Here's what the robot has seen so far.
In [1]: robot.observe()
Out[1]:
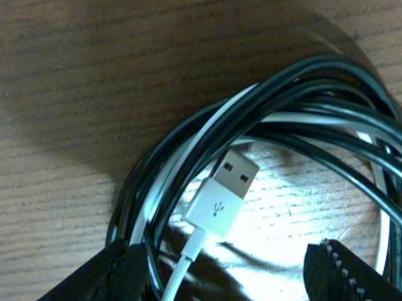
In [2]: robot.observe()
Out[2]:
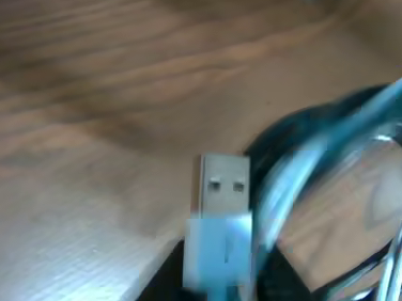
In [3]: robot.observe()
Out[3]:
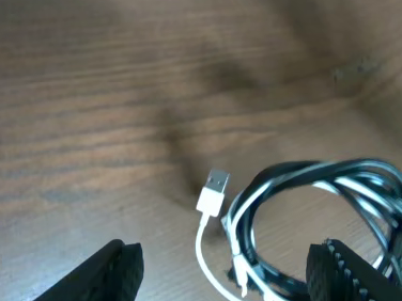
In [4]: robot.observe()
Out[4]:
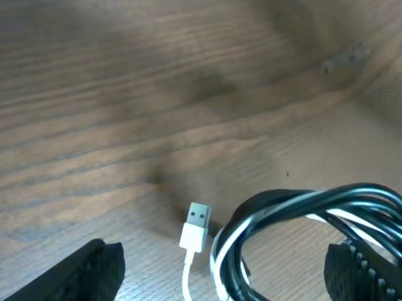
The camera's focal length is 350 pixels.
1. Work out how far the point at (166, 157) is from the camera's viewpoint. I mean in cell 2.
Relative to the camera, the point at (166, 157) sits at a depth of 280 mm.
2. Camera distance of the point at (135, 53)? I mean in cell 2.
The range from the camera to the point at (135, 53) is 273 mm.
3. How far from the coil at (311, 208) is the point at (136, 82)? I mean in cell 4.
The coil at (311, 208) lies at a distance from the point at (136, 82) of about 178 mm.
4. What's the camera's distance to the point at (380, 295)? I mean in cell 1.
The point at (380, 295) has a depth from the camera of 65 mm.
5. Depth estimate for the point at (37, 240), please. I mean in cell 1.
Measured from the camera, the point at (37, 240) is 128 mm away.
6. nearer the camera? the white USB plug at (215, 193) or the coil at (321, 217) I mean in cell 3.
Comparing how far the white USB plug at (215, 193) and the coil at (321, 217) are from the camera, the nearer is the white USB plug.
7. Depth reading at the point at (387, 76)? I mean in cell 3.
Along the camera's viewing axis, the point at (387, 76) is 421 mm out.
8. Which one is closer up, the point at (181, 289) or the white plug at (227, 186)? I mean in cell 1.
The nearer to the camera, of the point at (181, 289) and the white plug at (227, 186), is the white plug at (227, 186).
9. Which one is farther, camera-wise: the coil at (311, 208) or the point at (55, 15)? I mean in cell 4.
Looking at the coil at (311, 208) and the point at (55, 15), the one further back is the point at (55, 15).
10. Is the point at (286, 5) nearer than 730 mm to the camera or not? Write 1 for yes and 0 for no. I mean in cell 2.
1
